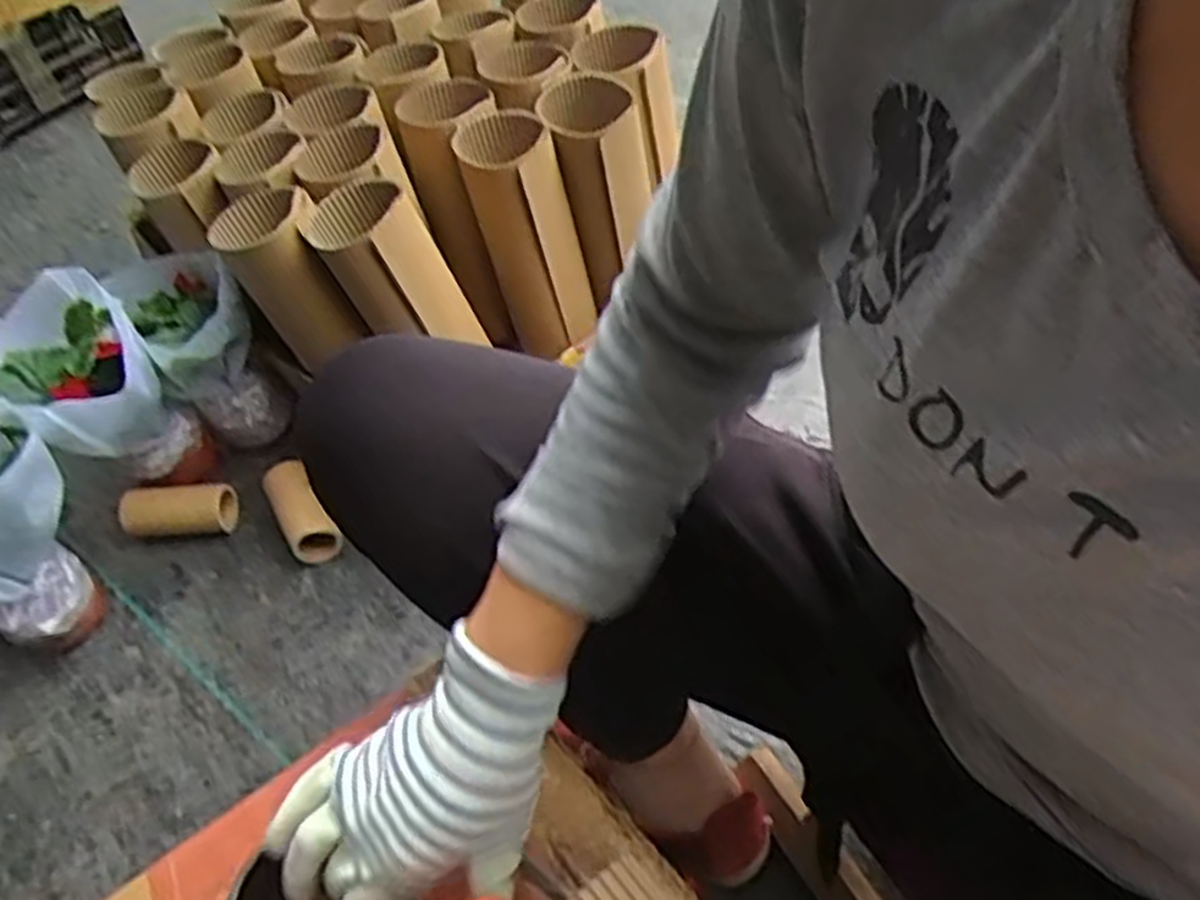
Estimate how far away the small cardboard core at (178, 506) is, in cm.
96.5
